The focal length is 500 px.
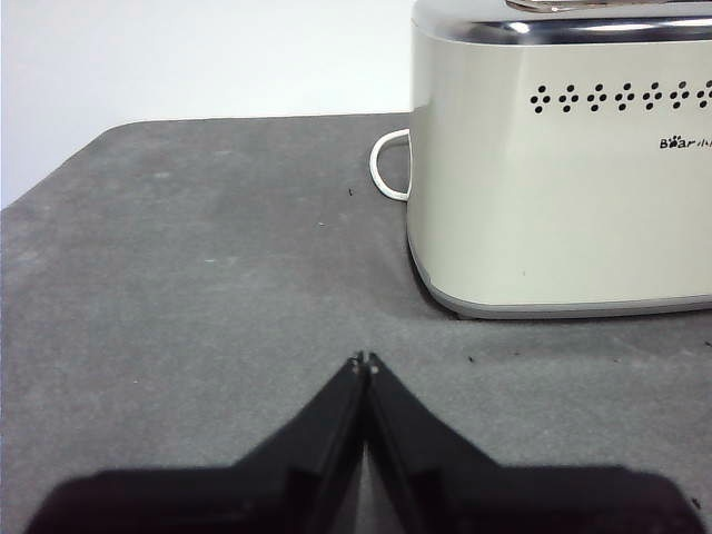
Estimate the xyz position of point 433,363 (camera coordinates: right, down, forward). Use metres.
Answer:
(0.042, 0.058, 0.304)

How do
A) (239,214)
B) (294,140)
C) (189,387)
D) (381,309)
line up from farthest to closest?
1. (294,140)
2. (239,214)
3. (381,309)
4. (189,387)

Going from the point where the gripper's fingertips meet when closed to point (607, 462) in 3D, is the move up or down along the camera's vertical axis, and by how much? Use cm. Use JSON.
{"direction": "down", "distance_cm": 6.6}

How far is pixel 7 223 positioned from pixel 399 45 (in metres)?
0.53

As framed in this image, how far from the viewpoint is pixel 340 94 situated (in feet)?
2.45

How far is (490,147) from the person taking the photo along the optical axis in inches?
10.23

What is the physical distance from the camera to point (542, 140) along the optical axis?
0.830 ft

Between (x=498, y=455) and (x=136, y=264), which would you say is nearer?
(x=498, y=455)

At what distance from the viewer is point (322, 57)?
28.20 inches

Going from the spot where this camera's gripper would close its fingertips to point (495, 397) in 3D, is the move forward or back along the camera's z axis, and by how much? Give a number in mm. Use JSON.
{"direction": "forward", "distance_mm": 146}

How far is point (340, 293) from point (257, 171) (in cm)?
26.6

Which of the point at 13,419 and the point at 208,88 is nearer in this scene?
the point at 13,419

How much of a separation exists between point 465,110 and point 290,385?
179mm

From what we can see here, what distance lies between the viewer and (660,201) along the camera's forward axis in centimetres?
27.2

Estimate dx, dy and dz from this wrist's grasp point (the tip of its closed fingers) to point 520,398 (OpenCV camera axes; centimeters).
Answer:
(8.5, 4.5, 14.4)

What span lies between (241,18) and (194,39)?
0.07m

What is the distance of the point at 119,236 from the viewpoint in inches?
18.15

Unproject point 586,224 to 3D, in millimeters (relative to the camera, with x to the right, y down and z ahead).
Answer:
(122, -24, 278)

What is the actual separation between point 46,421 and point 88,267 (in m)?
0.17

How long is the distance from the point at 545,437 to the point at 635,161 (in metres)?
0.15

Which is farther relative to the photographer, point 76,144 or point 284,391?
point 76,144

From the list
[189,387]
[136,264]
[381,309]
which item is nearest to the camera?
[189,387]

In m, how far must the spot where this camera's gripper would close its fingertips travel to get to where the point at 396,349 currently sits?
0.18

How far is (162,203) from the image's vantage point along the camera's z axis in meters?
0.52

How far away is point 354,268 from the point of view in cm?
39.7

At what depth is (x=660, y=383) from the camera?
0.28 meters

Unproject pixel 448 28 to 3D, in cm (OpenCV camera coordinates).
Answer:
(4.2, -11.8, 25.0)
